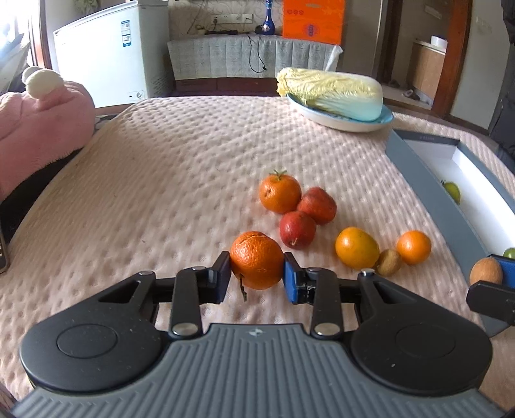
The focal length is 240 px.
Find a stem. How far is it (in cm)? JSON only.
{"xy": [279, 175], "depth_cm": 22.4}
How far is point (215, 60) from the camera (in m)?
1.486
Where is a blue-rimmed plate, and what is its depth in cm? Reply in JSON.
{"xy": [338, 124], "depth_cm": 34.6}
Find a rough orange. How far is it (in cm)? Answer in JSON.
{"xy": [257, 259], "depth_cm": 13.2}
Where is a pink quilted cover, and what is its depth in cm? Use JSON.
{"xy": [161, 180], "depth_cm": 26.3}
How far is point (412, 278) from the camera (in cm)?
17.5
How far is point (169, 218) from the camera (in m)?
0.221
